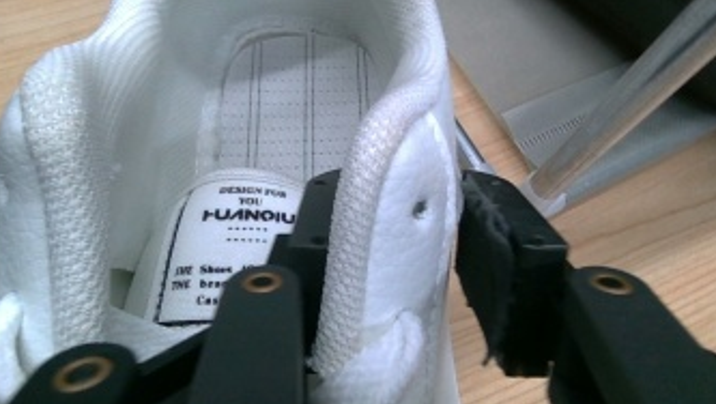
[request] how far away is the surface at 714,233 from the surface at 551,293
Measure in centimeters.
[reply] 15.7 cm
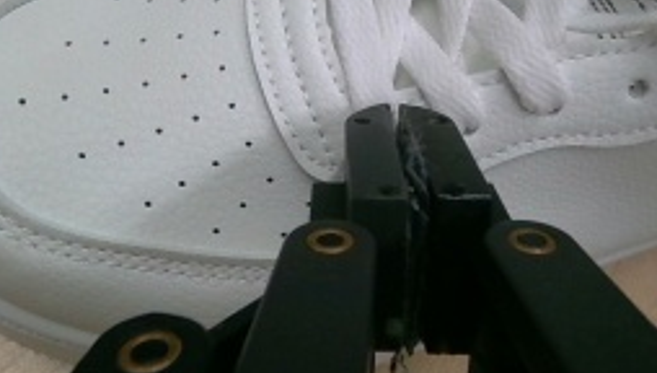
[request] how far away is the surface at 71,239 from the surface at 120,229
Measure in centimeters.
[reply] 0.9 cm
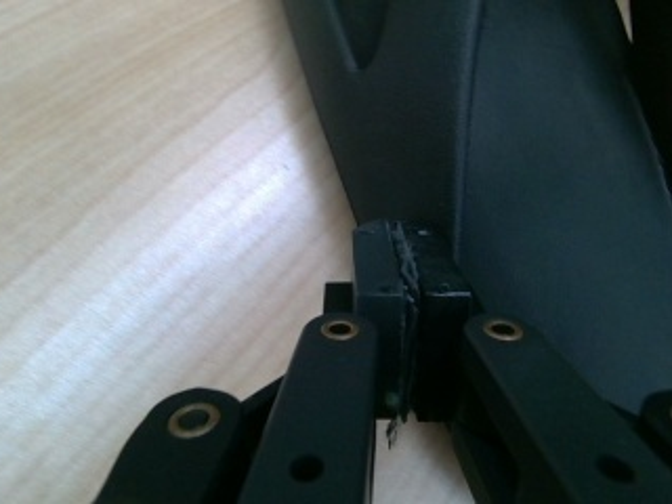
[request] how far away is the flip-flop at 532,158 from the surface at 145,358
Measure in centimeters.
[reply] 12.5 cm
